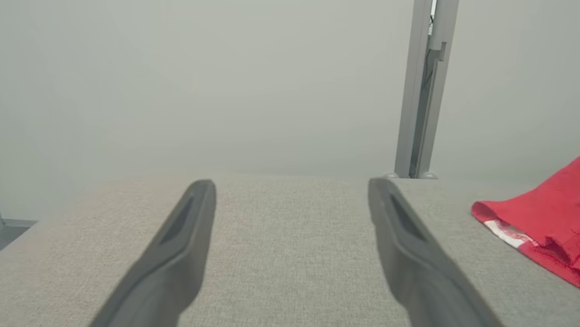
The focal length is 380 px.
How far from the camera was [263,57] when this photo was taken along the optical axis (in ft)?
2.328

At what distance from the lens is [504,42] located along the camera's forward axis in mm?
656

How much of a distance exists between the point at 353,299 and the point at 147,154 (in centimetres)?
65.4

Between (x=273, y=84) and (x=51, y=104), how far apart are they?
47.1 centimetres

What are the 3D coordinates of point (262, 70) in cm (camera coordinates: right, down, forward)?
(-5.2, -17.3, 72.0)

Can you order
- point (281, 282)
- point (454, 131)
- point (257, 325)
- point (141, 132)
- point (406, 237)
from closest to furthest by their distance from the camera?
point (406, 237) < point (257, 325) < point (281, 282) < point (454, 131) < point (141, 132)

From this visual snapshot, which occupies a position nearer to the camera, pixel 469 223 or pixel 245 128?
pixel 469 223

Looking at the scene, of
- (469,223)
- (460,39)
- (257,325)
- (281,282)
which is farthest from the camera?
(460,39)

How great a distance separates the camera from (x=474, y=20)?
649 mm

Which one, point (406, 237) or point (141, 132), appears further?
point (141, 132)

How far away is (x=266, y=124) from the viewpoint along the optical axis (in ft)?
2.508

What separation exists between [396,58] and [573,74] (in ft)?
1.043

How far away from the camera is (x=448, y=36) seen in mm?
666

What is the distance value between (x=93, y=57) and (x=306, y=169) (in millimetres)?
471

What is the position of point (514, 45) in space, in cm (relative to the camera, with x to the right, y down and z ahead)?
(39.4, -20.6, 65.6)

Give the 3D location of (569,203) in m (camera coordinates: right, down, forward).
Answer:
(0.251, 0.036, 0.334)

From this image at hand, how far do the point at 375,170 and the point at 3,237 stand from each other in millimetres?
923

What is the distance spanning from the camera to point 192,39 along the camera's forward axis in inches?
27.88

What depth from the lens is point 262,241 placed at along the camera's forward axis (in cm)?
35.4

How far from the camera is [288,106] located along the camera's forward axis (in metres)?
0.744

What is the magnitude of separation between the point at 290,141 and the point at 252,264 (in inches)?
18.52

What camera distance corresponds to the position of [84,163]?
0.847 meters
